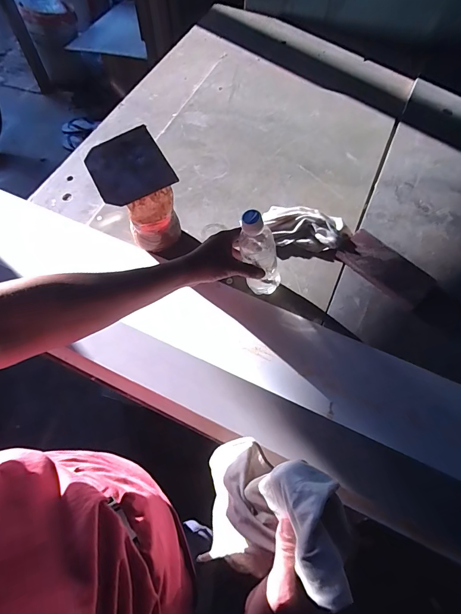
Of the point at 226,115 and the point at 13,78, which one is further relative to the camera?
the point at 13,78

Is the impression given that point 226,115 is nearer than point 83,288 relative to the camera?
No

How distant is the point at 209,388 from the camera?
533mm

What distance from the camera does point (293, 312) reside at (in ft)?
2.06

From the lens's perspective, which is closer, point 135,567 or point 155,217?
point 135,567

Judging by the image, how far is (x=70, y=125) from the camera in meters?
1.90

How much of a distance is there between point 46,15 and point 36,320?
2398 millimetres

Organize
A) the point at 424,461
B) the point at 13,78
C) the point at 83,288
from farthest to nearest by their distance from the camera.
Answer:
the point at 13,78
the point at 424,461
the point at 83,288

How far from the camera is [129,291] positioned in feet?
1.37

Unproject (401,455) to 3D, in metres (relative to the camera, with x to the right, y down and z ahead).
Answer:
(0.259, 0.225, 0.511)

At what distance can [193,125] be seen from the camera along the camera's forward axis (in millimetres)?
829

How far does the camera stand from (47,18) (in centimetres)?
189.3

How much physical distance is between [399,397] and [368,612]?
115.7cm

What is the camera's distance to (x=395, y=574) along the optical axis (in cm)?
121.5

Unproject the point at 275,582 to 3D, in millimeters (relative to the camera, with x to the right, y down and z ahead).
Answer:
(38, 234, 287)

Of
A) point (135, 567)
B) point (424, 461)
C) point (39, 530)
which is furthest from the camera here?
point (424, 461)

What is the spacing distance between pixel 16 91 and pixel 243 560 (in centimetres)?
273.7

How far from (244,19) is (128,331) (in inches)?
41.61

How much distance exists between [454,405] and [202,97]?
34.91 inches

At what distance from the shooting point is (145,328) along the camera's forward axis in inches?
23.01

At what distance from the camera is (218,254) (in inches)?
20.24

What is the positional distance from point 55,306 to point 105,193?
22.0 centimetres

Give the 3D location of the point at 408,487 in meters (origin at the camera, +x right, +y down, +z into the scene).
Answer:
(0.261, 0.264, 0.493)
